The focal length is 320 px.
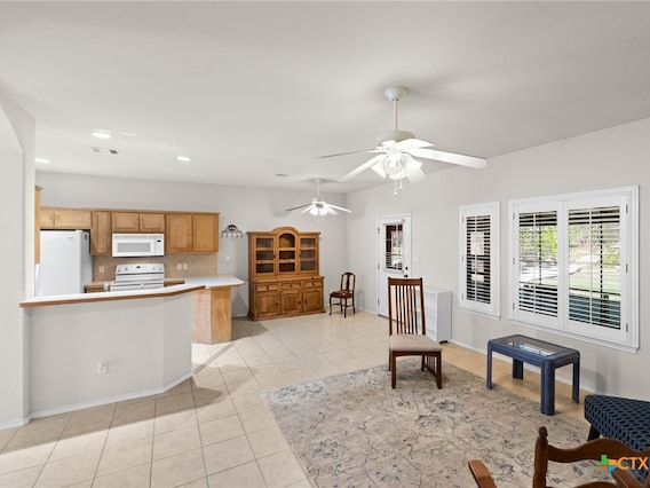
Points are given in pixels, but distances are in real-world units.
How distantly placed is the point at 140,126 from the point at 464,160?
311 cm

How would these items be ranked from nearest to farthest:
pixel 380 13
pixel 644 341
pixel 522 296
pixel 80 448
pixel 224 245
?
1. pixel 380 13
2. pixel 80 448
3. pixel 644 341
4. pixel 522 296
5. pixel 224 245

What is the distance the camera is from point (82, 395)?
10.4 ft

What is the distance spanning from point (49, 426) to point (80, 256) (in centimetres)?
293

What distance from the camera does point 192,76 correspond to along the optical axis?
2321mm

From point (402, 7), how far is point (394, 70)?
1.95 ft

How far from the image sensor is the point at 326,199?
781 centimetres

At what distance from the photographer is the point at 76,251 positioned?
16.4ft

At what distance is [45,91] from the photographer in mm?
2564

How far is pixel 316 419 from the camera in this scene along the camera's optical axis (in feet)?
9.60

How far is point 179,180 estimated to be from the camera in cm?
617

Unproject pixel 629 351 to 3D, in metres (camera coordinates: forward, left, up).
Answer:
(3.12, -2.98, -1.04)

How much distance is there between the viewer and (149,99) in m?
2.69

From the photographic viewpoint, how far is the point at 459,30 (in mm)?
1786

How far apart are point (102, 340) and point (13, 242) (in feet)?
3.79

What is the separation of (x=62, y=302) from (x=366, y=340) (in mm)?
3901

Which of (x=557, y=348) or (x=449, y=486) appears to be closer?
(x=449, y=486)

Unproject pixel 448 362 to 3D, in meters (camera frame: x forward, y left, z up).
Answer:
(4.28, -1.64, -1.57)

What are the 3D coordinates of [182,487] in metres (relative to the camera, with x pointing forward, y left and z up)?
(2.14, 0.94, -1.60)

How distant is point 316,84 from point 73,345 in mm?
3254

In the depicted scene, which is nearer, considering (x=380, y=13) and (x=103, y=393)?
(x=380, y=13)

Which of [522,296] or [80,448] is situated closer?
[80,448]

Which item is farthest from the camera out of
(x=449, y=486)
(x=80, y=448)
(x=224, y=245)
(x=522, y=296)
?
(x=224, y=245)
